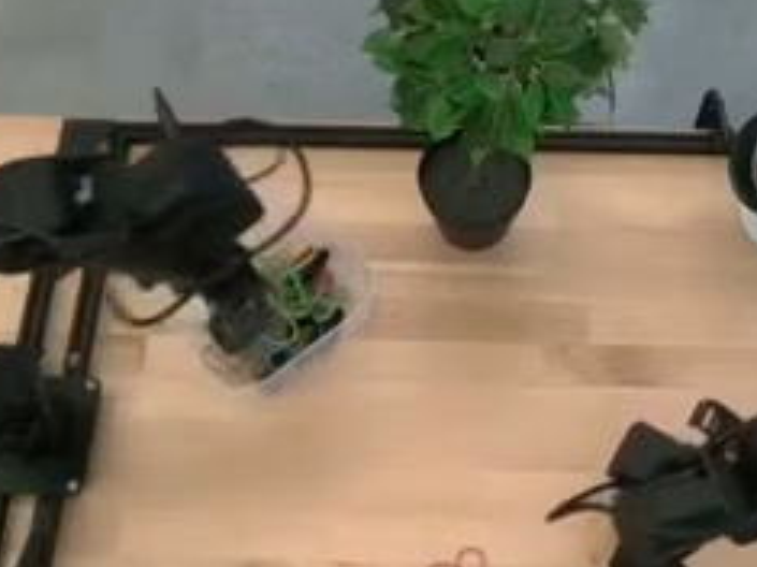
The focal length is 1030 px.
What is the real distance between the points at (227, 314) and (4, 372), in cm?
22.9
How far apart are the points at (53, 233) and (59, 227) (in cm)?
0.8
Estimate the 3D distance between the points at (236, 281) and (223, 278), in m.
0.021
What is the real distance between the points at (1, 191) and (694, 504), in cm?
54.3
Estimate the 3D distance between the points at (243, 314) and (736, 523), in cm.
41.6
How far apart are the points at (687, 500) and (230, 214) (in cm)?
41.9
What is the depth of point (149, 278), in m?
0.815
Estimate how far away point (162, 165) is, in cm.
72.0
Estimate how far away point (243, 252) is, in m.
0.939
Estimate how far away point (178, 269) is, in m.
0.820
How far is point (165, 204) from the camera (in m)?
0.739
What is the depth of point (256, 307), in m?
0.824
